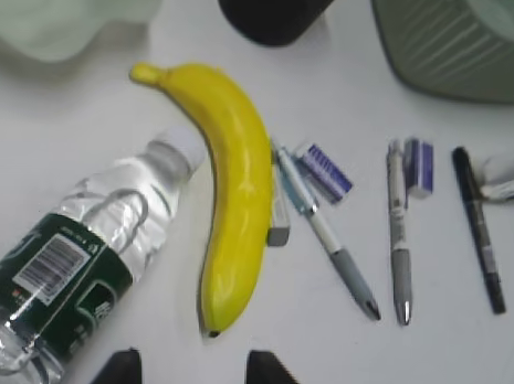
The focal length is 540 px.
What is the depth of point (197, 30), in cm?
41.4
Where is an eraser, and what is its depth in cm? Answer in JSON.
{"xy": [329, 181], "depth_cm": 39.9}
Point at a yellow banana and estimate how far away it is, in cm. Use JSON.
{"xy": [209, 96], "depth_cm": 36.6}
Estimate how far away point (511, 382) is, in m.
0.422
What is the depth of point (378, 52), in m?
0.481
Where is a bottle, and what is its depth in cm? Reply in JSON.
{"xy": [22, 322], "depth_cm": 24.5}
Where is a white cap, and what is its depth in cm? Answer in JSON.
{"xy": [182, 138], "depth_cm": 36.1}
